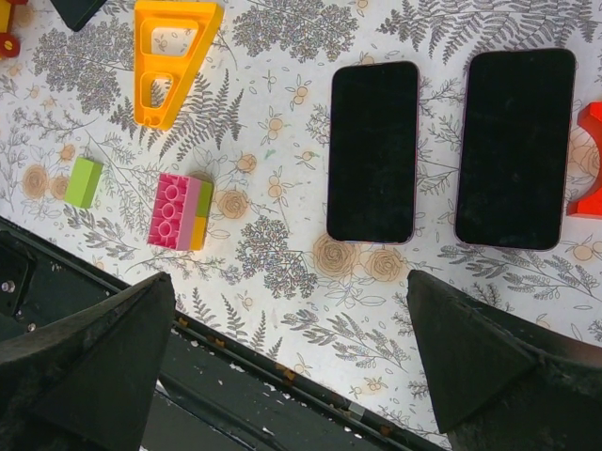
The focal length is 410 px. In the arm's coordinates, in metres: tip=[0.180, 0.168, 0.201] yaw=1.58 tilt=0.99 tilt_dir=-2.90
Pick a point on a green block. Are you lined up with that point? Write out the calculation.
Green block: pixel (85, 178)
Spot straight below the gripper: (373, 269)
Gap right in the picture ≈ -0.292 m
Gap up in the picture ≈ 0.094 m
Picture right, in the arm's axes = (cos(yaw), sin(yaw)) = (cos(1.58), sin(1.58)) = (-0.009, 1.000)
Picture up, in the arm's axes = (-sin(yaw), cos(yaw)) = (-1.000, -0.009)
Move = gap right * picture right + gap up * picture up = -0.292 * (-0.009, 1.000) + 0.094 * (-1.000, -0.009) = (-0.091, -0.293) m
Goal = tip + move = (0.180, 0.168) + (-0.091, -0.293) = (0.089, -0.125) m
Distance to move = sqrt((-0.091)^2 + (-0.293)^2) = 0.307 m
Lined up (within 0.02 m)? 0.307 >= 0.02, so no
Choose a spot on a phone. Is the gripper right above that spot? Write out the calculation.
Phone: pixel (519, 82)
Spot straight below the gripper: (373, 269)
Gap right in the picture ≈ 0.111 m
Gap up in the picture ≈ 0.138 m
Picture right, in the arm's axes = (cos(yaw), sin(yaw)) = (cos(1.58), sin(1.58)) = (-0.009, 1.000)
Picture up, in the arm's axes = (-sin(yaw), cos(yaw)) = (-1.000, -0.009)
Move = gap right * picture right + gap up * picture up = 0.111 * (-0.009, 1.000) + 0.138 * (-1.000, -0.009) = (-0.139, 0.110) m
Goal = tip + move = (0.180, 0.168) + (-0.139, 0.110) = (0.041, 0.278) m
Distance to move = sqrt((-0.139)^2 + 0.110^2) = 0.177 m
Lined up (within 0.02 m)? 0.177 >= 0.02, so no
